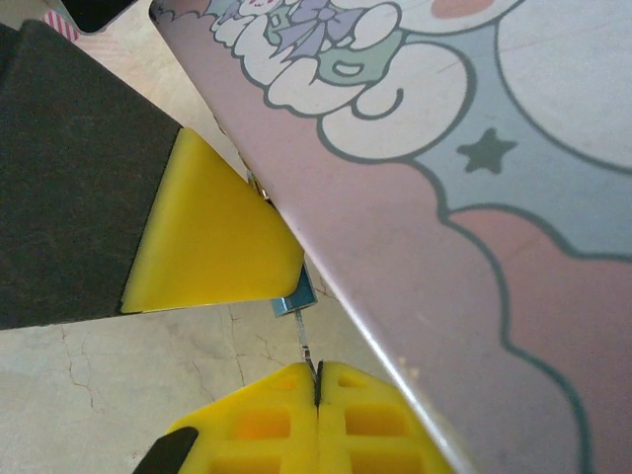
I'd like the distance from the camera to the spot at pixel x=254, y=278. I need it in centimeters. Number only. 8.2
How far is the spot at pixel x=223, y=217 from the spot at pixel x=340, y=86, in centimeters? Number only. 3.3
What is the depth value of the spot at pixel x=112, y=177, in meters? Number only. 0.066
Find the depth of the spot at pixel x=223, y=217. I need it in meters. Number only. 0.075
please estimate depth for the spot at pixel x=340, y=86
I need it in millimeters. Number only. 61
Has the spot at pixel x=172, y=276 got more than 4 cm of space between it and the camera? Yes.
